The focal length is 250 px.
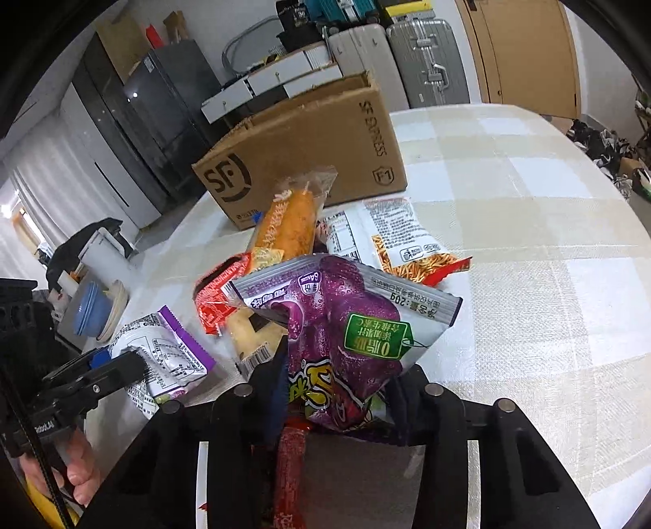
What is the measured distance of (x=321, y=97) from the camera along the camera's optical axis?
0.887ft

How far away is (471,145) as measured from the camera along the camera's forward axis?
0.23 meters

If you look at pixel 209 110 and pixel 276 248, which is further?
pixel 209 110

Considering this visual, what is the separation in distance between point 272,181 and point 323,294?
0.568 ft

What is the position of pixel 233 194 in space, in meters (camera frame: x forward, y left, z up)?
(0.241, 0.112, 0.094)

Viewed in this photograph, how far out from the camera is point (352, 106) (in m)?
0.16

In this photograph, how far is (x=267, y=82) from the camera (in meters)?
1.10

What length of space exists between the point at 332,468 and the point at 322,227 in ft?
0.46

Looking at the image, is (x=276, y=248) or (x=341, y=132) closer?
(x=276, y=248)

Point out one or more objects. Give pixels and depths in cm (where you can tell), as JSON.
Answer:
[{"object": "jug", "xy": [107, 252]}, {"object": "purple snack bag", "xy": [346, 326], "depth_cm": 8.7}]

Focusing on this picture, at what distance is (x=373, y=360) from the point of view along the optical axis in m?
0.08

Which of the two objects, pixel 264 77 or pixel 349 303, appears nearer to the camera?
pixel 349 303

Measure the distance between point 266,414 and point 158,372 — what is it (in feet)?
0.32

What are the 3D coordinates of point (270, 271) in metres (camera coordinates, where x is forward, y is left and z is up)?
(0.098, 0.027, 0.004)

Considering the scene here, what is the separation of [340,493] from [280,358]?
0.252ft

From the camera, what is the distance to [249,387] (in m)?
0.08

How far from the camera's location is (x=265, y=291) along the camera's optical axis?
0.10 meters

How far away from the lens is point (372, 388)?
0.08 metres
